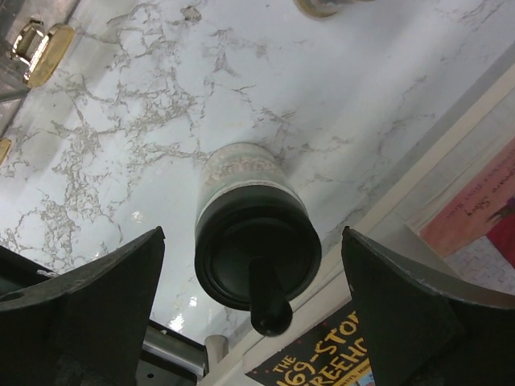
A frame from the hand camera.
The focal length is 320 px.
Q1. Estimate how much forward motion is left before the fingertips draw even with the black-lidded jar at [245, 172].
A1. 4.4cm forward.

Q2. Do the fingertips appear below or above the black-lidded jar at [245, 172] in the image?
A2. Below.

